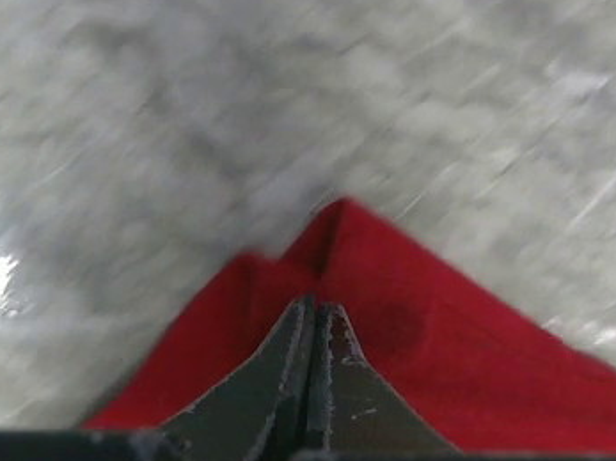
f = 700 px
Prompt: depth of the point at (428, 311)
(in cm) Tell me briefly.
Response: Approximately 17.5 cm.

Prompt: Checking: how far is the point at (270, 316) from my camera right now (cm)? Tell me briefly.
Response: About 16.0 cm from the camera.

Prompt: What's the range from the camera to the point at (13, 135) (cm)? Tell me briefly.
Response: Maybe 14.0 cm.

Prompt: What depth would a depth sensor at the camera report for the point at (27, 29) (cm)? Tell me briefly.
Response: 13.4 cm.

